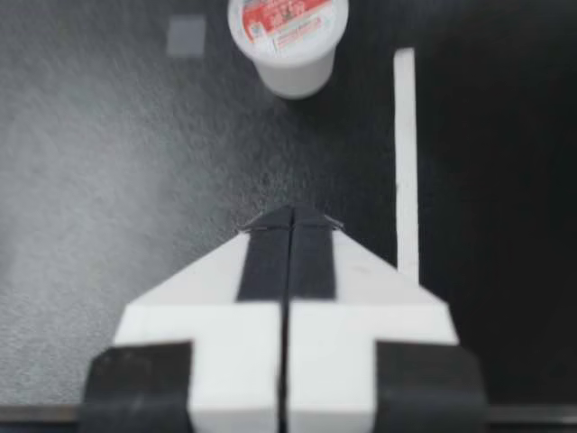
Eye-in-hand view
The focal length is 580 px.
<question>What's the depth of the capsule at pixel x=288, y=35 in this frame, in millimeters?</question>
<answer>~237 millimeters</answer>
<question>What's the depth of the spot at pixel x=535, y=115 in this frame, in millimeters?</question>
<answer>~257 millimeters</answer>
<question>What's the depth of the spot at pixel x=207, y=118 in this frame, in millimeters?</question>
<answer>~272 millimeters</answer>
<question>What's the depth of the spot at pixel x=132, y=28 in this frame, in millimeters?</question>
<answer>~288 millimeters</answer>
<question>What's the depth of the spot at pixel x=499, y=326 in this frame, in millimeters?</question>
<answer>~237 millimeters</answer>
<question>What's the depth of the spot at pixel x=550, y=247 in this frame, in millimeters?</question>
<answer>~243 millimeters</answer>
